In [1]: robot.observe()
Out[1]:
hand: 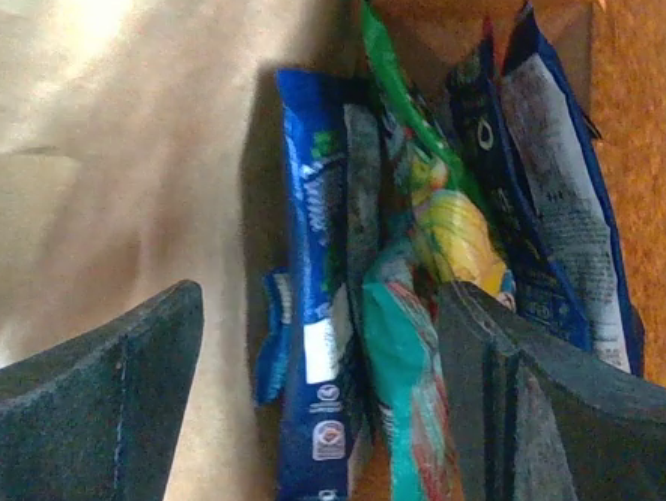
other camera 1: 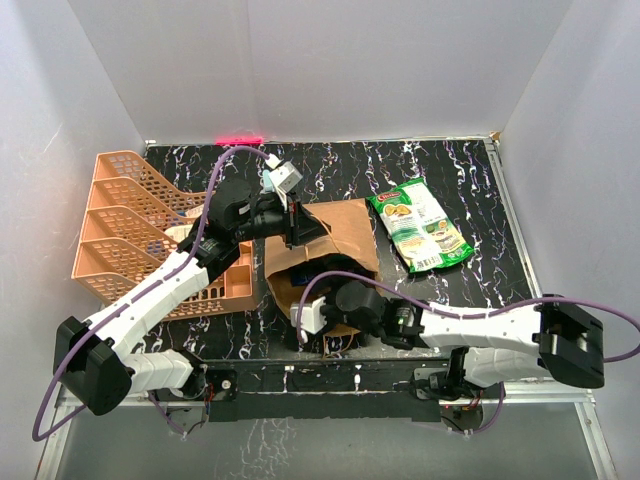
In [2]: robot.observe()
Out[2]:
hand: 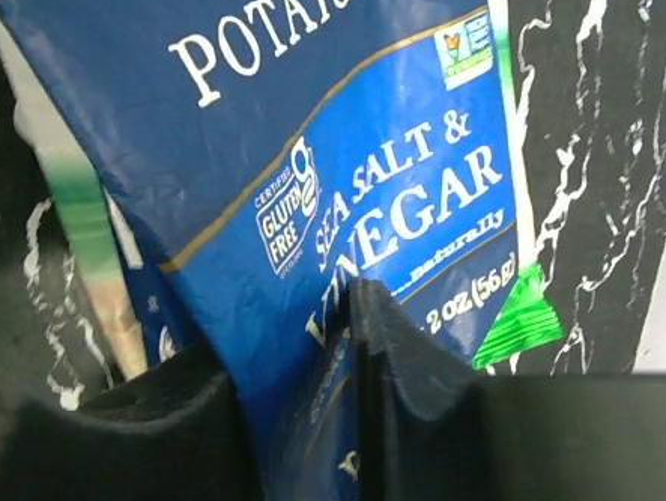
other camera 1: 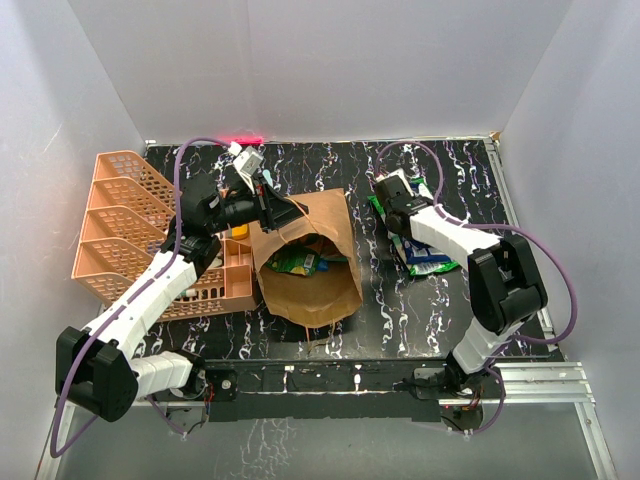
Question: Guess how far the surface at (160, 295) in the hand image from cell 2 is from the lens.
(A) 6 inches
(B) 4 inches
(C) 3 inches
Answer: A

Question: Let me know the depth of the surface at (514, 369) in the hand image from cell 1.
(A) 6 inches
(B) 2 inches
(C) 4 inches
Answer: C

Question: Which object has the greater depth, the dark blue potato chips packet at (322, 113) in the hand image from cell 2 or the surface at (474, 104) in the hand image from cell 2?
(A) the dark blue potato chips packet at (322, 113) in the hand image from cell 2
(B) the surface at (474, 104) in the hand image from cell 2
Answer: B

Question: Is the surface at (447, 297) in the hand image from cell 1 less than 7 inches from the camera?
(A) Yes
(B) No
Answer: A

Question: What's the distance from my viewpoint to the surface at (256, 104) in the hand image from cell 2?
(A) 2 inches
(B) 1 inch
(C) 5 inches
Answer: C

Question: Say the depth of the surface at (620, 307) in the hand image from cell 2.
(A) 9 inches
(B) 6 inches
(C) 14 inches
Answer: C

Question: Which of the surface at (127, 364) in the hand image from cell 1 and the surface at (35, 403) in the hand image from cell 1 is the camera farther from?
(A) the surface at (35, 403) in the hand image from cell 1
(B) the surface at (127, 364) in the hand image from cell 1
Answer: B

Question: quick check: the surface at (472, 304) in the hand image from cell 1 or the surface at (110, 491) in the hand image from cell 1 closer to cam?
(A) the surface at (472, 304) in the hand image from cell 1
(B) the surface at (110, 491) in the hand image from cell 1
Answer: B

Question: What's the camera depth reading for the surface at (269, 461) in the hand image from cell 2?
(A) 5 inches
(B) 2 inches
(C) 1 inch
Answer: A

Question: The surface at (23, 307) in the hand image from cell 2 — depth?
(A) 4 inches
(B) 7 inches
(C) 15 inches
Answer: B

